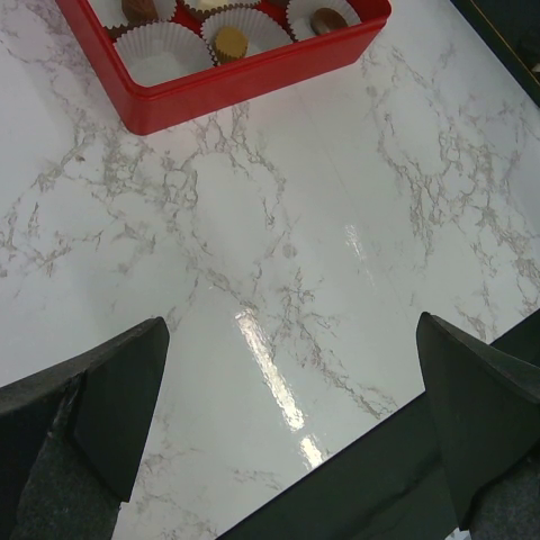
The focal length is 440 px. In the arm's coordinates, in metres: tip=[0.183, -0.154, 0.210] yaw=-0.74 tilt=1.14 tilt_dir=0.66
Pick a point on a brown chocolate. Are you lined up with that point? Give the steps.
Brown chocolate: at (326, 19)
Where the gripper would land, going straight down: (199, 352)
Error right in the image ≈ 0.101 m
Error up in the image ≈ 0.310 m
Image right, in the arm's axes = (cos(yaw), sin(yaw)) = (cos(-0.74), sin(-0.74)) = (0.738, -0.674)
Image up, in the arm's axes = (-sin(yaw), cos(yaw)) = (0.674, 0.738)
Move = error right × image right + error up × image up = 0.101 × (0.738, -0.674) + 0.310 × (0.674, 0.738) = (0.283, 0.161) m
New position = tip + move = (0.183, -0.154) + (0.283, 0.161) = (0.466, 0.007) m
Distance to move = √(0.283² + 0.161²) = 0.326 m
Lined up (within 0.02 m)? 0.326 ≥ 0.02, so no
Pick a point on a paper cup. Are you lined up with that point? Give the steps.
Paper cup: at (159, 53)
Where the gripper would land, going straight down: (199, 352)
Error right in the image ≈ -0.047 m
Error up in the image ≈ 0.238 m
Image right, in the arm's axes = (cos(yaw), sin(yaw)) = (cos(-0.74), sin(-0.74)) = (0.738, -0.674)
Image up, in the arm's axes = (-sin(yaw), cos(yaw)) = (0.674, 0.738)
Move = error right × image right + error up × image up = -0.047 × (0.738, -0.674) + 0.238 × (0.674, 0.738) = (0.126, 0.207) m
New position = tip + move = (0.183, -0.154) + (0.126, 0.207) = (0.309, 0.053) m
Distance to move = √(0.126² + 0.207²) = 0.242 m
Lined up (within 0.02 m)? 0.242 ≥ 0.02, so no
